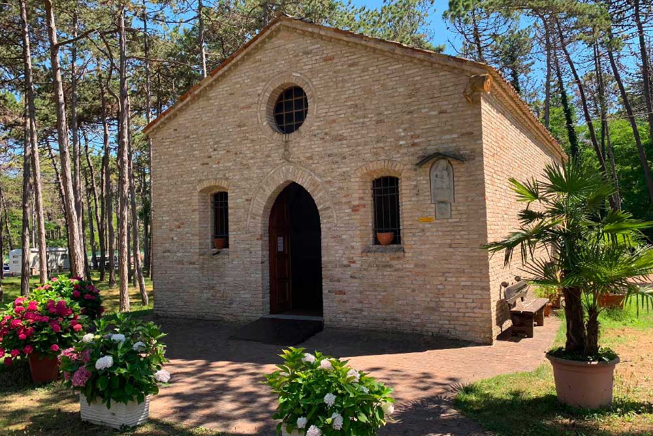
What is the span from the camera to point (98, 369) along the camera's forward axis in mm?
4859

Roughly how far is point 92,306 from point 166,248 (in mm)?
3391

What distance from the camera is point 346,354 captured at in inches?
313

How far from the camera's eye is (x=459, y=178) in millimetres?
8469

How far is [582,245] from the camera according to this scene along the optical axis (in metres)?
5.24

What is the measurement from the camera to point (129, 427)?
5.02 metres

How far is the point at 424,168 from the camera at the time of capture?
8750 mm

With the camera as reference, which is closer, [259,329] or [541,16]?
[259,329]

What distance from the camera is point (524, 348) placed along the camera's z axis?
788 cm

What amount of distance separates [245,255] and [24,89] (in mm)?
13802

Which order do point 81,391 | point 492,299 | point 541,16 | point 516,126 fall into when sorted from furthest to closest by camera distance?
point 541,16 > point 516,126 > point 492,299 > point 81,391

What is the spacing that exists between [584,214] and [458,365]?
3.14 metres

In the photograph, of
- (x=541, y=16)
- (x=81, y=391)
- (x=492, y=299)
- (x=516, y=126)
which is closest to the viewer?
(x=81, y=391)

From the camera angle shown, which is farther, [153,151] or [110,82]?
[110,82]

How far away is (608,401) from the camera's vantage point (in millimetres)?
5090

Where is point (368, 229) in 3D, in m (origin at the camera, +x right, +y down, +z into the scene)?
(0.91, 0.24, 9.45)

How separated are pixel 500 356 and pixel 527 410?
2336 millimetres

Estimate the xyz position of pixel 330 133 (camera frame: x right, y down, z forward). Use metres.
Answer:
(0.09, -1.87, 9.77)

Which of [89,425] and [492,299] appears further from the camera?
[492,299]

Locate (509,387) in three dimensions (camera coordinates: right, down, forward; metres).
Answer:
(2.46, 2.28, 5.91)

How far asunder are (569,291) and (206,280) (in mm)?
8520

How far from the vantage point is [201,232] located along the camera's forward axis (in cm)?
1155

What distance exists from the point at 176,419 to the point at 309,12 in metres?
18.6
